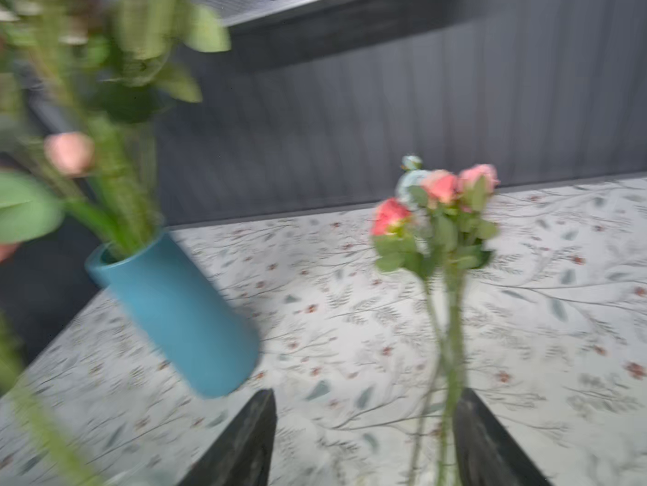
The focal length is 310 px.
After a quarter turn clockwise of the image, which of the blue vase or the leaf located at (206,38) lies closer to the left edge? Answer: The blue vase
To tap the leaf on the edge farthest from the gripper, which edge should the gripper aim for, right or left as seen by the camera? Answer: Left
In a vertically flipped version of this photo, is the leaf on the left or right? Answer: Left
